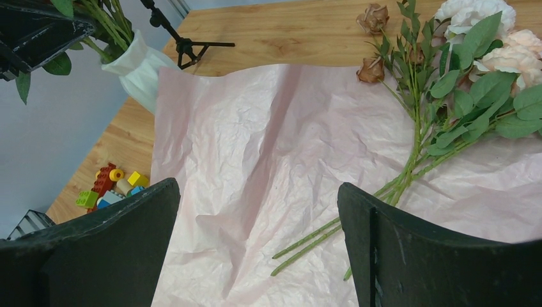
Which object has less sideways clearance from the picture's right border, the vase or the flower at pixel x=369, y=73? The flower.
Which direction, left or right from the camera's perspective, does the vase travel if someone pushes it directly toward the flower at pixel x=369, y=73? Right.
